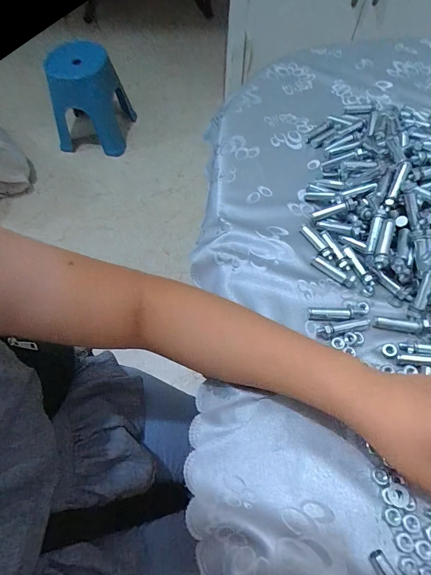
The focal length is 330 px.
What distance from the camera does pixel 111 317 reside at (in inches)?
11.96

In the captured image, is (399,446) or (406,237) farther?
(406,237)

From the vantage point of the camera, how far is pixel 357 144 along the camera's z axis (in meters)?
0.432

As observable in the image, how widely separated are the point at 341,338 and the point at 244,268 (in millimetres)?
125

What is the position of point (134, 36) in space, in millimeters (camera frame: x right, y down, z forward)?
(-408, -1258, 1677)

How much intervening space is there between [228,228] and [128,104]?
135.4cm

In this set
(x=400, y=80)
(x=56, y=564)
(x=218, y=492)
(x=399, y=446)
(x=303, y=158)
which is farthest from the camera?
(x=400, y=80)

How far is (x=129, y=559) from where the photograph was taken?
37.9 cm

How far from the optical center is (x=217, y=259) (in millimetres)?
386

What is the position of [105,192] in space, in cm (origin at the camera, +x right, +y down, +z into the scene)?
(-46.2, -39.9, 140.2)

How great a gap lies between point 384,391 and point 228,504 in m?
0.153

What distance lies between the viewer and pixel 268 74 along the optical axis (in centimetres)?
56.5

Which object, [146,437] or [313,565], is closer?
[313,565]

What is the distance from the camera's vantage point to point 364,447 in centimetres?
29.0

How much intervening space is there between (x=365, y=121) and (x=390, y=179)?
0.147 metres

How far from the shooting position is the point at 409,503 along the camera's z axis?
26.8 centimetres

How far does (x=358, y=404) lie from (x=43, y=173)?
5.219 ft

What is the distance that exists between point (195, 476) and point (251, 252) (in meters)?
0.232

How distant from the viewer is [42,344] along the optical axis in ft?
1.409

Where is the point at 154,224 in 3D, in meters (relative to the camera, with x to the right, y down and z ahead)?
(-0.239, -0.247, 1.311)

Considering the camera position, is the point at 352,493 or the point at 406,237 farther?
the point at 406,237

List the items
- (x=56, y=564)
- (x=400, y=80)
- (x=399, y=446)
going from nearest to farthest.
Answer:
(x=399, y=446) < (x=56, y=564) < (x=400, y=80)

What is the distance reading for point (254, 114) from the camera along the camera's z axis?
50.6cm
